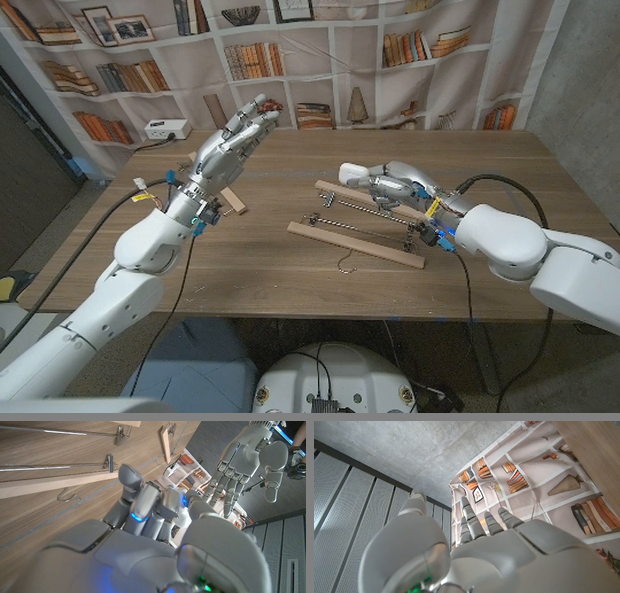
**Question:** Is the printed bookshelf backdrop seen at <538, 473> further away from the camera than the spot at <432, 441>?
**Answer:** no

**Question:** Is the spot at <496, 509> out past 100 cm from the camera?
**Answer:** no

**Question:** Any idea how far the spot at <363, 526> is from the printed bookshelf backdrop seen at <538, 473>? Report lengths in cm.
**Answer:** ~145.3 cm

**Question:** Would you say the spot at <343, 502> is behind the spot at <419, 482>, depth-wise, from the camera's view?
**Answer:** no

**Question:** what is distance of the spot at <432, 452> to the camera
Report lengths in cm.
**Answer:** ~107.5 cm

